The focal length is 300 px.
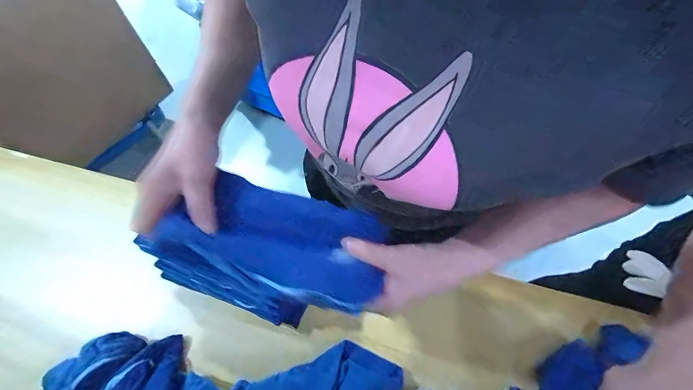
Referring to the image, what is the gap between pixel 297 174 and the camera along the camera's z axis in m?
1.601

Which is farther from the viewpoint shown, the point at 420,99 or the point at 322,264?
the point at 322,264

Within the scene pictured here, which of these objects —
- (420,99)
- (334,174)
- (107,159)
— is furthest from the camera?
(107,159)

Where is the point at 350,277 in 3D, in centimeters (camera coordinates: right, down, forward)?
(0.4, 8.4, 30.6)

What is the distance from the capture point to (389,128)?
0.673 feet

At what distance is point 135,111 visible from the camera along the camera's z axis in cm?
152.2

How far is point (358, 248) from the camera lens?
1.084 feet

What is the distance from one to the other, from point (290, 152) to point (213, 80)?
1.222 meters

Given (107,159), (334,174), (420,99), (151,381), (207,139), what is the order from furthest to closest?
1. (107,159)
2. (151,381)
3. (207,139)
4. (334,174)
5. (420,99)

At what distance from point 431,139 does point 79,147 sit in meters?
1.708

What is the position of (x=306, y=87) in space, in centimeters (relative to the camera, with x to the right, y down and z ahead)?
(-2.8, -7.4, 21.0)

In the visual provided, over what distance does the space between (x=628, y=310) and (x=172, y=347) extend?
809 millimetres

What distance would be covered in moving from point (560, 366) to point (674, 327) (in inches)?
6.94

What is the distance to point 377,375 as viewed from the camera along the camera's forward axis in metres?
0.509

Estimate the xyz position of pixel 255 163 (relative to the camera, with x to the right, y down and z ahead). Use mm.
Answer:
(-460, -157, 1525)

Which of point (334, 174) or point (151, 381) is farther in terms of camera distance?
point (151, 381)

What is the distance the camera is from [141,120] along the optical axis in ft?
4.953

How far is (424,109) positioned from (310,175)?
0.497 meters

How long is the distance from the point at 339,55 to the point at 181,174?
0.213 meters

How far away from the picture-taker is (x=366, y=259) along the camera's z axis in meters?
0.326

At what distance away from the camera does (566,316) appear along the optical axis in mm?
589

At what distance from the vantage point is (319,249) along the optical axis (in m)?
0.326

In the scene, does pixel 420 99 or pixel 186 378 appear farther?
pixel 186 378
